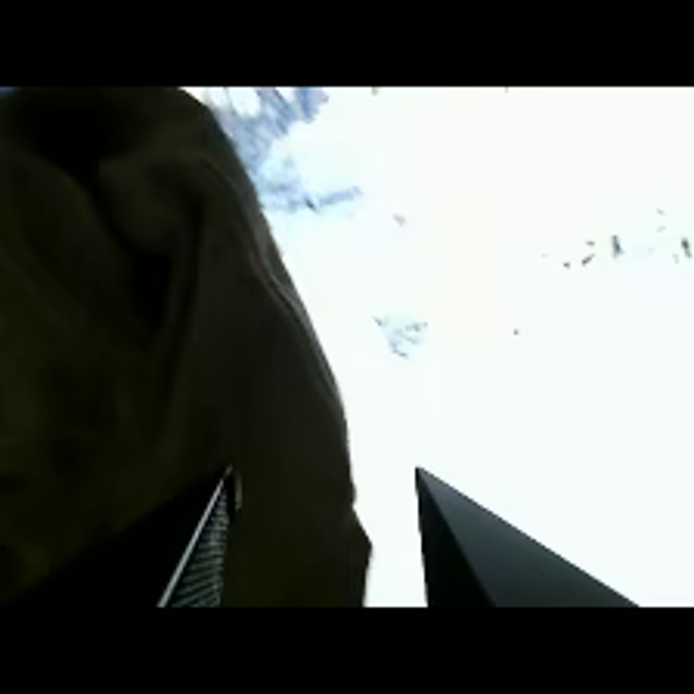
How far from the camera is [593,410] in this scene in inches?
10.52

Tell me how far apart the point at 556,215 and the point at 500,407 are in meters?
0.07

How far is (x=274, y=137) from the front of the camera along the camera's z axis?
289mm

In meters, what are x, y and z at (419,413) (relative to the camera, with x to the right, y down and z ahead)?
(0.048, 0.011, 0.287)

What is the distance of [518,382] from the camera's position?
27.4 centimetres

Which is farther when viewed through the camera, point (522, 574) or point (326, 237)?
point (326, 237)

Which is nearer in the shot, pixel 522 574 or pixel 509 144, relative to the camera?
pixel 522 574

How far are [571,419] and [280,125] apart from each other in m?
0.16

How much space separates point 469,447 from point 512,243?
0.266ft

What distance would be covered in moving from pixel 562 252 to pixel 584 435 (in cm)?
6.9

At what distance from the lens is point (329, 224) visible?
288 mm

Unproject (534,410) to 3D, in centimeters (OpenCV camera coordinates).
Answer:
(9.0, 1.0, 27.4)

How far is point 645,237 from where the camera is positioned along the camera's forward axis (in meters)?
0.25

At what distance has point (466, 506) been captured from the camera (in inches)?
5.60

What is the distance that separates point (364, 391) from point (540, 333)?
0.07 metres

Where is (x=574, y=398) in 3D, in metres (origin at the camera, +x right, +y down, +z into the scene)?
(0.103, 0.005, 0.269)

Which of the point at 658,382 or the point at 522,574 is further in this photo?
the point at 658,382

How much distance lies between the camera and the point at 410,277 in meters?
0.28

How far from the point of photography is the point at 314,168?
0.29m

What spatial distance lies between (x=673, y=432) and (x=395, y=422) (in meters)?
0.10

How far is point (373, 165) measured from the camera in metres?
0.28
